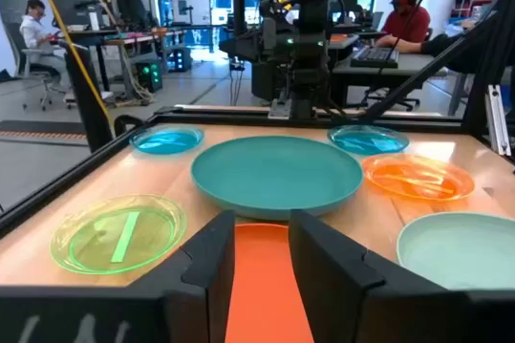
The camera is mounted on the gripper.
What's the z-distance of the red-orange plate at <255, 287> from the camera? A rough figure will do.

12 in.

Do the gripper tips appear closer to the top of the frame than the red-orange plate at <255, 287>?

Yes.

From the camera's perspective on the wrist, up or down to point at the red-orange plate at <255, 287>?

Down.

